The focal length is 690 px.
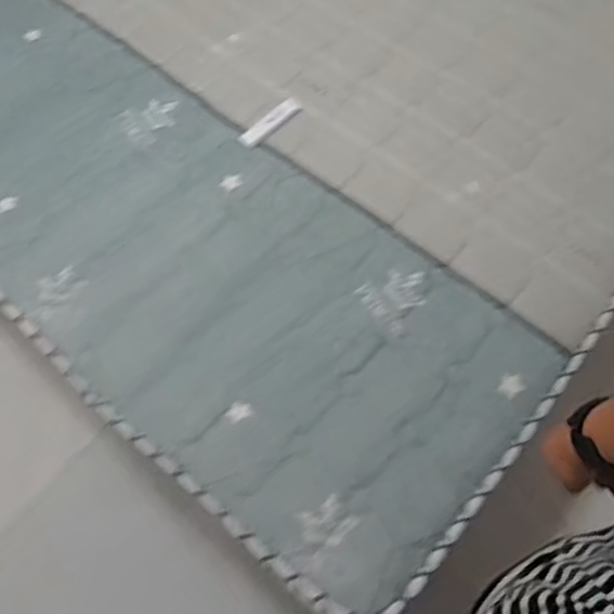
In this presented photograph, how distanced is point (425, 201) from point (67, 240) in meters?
0.630

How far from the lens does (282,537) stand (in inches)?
40.65

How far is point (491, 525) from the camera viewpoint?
144.4 cm

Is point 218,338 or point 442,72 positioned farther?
point 442,72

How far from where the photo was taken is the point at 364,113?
127.9 centimetres

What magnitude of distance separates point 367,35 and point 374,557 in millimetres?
947

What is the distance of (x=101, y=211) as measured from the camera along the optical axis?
1.225m

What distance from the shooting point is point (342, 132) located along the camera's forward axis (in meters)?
1.263

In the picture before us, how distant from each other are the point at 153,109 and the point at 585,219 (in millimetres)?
822

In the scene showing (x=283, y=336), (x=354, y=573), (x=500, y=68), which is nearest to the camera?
(x=354, y=573)

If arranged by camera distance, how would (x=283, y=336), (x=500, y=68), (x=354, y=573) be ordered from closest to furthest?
(x=354, y=573) → (x=283, y=336) → (x=500, y=68)

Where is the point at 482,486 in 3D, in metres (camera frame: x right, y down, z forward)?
(0.255, 0.255, 1.056)

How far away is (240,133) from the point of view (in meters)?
1.272

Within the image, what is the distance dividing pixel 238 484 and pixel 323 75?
0.768m

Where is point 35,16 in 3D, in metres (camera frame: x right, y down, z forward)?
(-0.578, -0.613, 1.391)

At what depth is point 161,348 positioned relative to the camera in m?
1.136

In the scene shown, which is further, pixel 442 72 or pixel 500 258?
pixel 442 72

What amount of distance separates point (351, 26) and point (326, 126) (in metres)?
0.250

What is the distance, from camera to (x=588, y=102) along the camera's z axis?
4.164 ft

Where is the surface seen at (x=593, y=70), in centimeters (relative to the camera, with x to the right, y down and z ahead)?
(56.2, -46.0, 128.6)

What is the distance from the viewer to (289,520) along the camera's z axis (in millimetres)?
1038

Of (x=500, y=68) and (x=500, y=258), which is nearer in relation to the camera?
(x=500, y=258)

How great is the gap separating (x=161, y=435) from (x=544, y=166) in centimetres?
79.6
